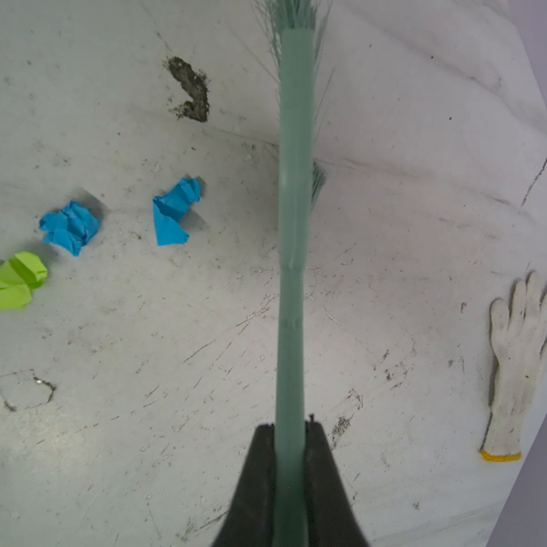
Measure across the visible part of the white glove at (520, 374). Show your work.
True span: about 20.7 cm
Edges: (515, 460), (526, 281)
Span in pixels = sqrt((526 - 515)^2 + (460 - 281)^2) = 179 px
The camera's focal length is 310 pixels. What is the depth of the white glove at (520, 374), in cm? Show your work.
Distance = focal length * true span / span in pixels = 310 * 20.7 / 179 = 35.8 cm
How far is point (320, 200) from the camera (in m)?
0.219
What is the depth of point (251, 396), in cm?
21.4
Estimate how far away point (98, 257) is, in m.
0.161
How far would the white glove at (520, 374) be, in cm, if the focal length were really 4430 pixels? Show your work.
Distance = focal length * true span / span in pixels = 4430 * 20.7 / 179 = 512.3 cm
